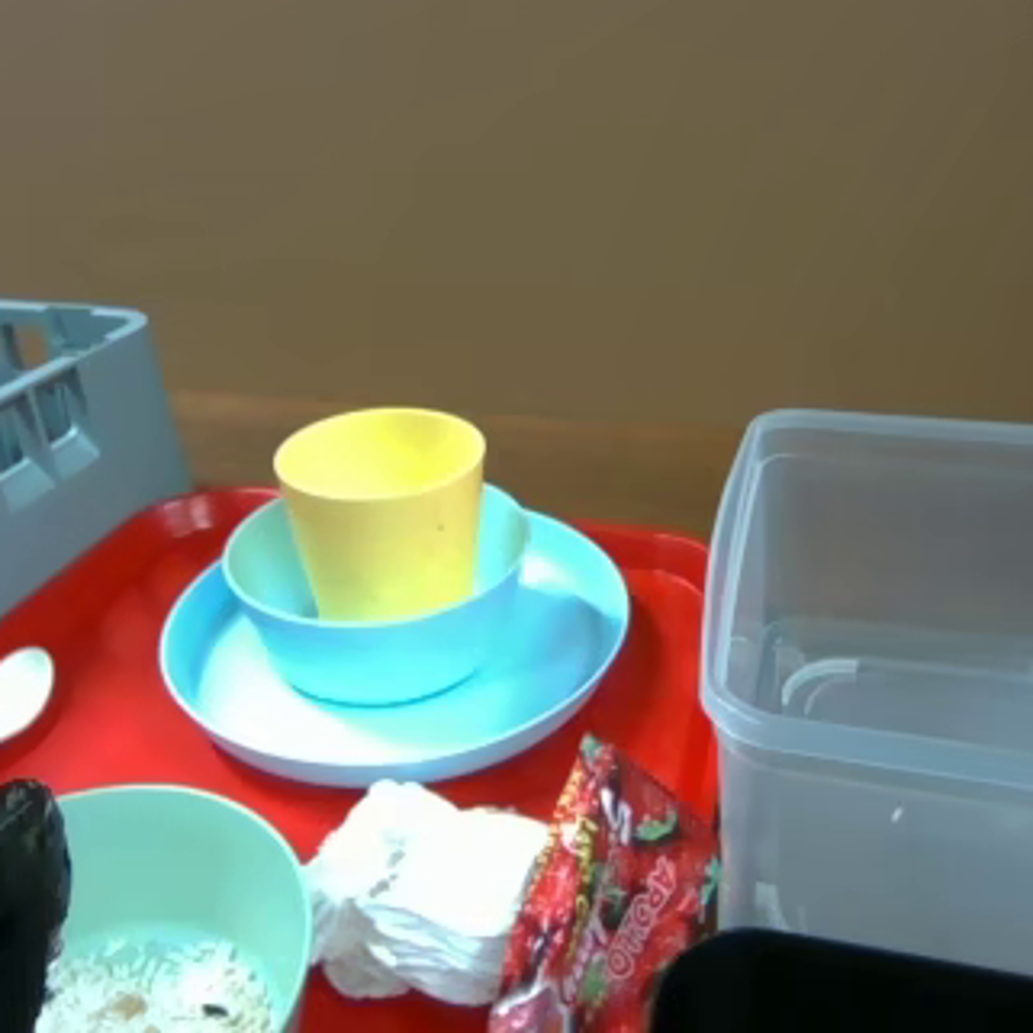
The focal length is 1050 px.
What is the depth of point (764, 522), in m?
0.363
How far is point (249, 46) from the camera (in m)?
0.600
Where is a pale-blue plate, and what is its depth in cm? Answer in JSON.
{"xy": [313, 741], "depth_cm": 37.2}
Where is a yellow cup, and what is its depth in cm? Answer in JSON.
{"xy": [378, 468], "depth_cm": 39.8}
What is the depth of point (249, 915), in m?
0.278
